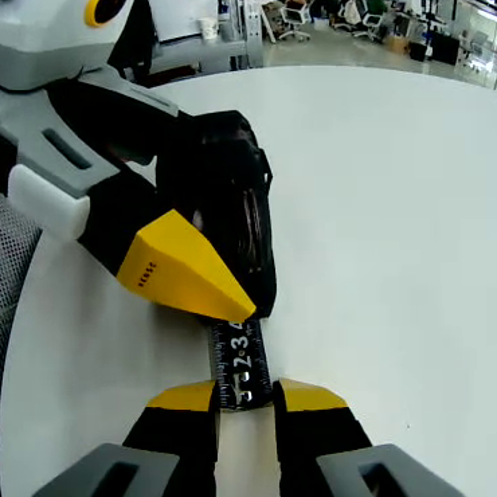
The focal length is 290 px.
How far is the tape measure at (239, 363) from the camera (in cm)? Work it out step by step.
Physical size: about 2.2 cm
Endpoints: (213, 369), (265, 359)
Apparent size = sqrt((265 - 213)^2 + (369 - 359)^2) = 53 px
Distance = focal length * physical size / apparent size = 290 * 2.2 / 53 = 12.0 cm
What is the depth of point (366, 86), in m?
0.341
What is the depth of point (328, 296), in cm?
14.9
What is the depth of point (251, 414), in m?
0.115
